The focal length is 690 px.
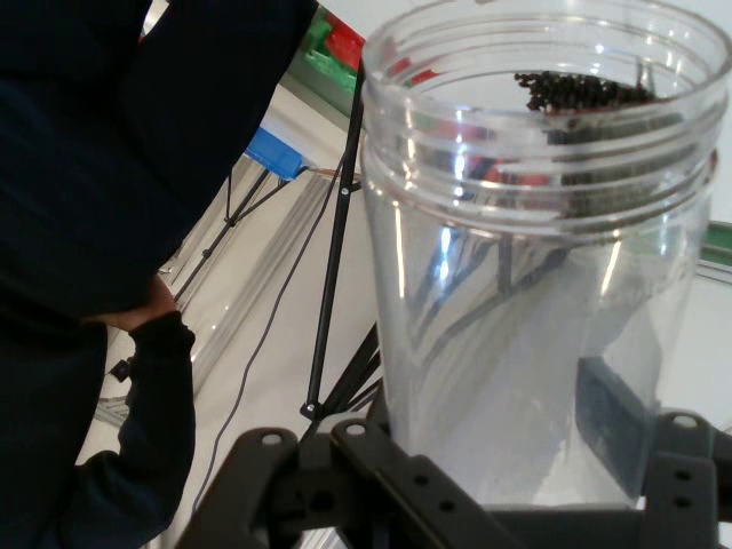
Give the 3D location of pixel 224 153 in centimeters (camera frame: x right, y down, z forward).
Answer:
(-18.8, -16.2, 92.3)

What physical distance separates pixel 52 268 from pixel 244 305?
1.841m

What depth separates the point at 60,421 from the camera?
95.0cm

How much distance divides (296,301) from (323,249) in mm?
199

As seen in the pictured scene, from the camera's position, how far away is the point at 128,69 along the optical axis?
865 millimetres

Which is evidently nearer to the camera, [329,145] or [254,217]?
[329,145]

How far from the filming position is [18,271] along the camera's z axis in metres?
0.858

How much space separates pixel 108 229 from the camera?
2.918 feet

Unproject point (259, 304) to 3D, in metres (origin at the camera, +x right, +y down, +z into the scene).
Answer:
(-0.403, 0.112, 2.602)

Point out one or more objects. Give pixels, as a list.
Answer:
- clear container (538, 262)

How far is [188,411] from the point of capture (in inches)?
39.91

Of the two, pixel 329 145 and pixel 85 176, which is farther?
pixel 329 145

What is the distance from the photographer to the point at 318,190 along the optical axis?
2726 mm

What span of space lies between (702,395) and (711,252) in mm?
157

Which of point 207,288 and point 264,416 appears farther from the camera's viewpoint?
point 207,288

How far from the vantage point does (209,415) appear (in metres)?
2.378

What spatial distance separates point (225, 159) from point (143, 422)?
39.0 cm

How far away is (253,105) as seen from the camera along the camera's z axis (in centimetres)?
91.6
